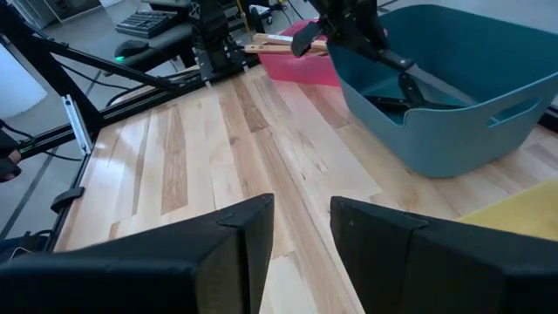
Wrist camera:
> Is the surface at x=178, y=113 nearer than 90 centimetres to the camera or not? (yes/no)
yes
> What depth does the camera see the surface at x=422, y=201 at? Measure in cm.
33.0 centimetres
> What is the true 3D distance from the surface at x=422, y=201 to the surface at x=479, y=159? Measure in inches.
3.2 inches
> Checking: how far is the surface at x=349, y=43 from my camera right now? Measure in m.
0.408 metres
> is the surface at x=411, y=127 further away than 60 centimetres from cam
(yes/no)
no
